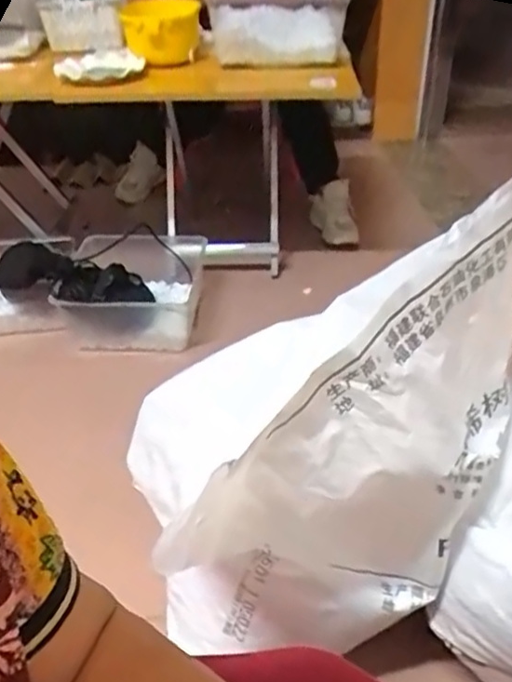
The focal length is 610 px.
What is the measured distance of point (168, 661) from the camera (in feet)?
0.99

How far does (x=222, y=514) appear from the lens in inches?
20.55

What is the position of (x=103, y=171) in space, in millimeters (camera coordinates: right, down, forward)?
(-505, -562, 2034)

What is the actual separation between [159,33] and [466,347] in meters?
1.01

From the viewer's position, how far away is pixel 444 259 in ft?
1.71

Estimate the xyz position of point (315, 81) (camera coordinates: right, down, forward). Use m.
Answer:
(0.114, -0.501, 1.176)

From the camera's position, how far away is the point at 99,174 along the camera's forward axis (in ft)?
6.69

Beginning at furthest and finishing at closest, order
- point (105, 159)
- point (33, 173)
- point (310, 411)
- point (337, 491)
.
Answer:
point (105, 159) → point (33, 173) → point (337, 491) → point (310, 411)

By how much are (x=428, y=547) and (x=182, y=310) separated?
2.781 ft

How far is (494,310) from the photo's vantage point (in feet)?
1.85

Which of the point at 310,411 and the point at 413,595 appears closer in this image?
the point at 310,411

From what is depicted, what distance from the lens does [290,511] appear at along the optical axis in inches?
20.30

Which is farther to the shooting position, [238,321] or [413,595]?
[238,321]

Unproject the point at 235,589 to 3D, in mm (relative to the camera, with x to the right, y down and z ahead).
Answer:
(-24, 290, 718)

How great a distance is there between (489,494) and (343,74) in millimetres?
951

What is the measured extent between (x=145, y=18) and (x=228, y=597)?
1.10m

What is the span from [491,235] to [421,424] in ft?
0.57

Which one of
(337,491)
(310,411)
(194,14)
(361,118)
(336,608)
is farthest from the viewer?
(361,118)

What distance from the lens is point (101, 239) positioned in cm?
144.8

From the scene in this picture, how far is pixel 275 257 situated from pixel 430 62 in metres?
1.17

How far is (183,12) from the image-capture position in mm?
1262

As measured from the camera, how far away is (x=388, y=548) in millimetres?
671

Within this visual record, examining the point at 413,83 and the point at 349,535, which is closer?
the point at 349,535
